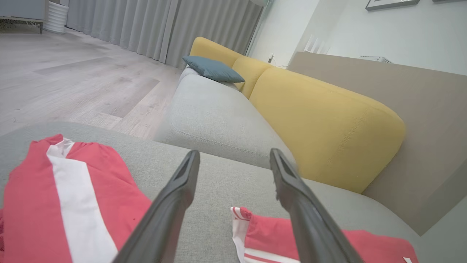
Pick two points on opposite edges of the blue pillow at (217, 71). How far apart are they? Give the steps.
Real span ≈ 66.4 cm
Endpoints: (181, 57), (244, 81)
Apparent span = √((244 − 181)² + (81 − 57)²) = 67 px
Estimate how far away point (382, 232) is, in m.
0.422
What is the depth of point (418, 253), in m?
0.410
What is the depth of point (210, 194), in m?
0.314
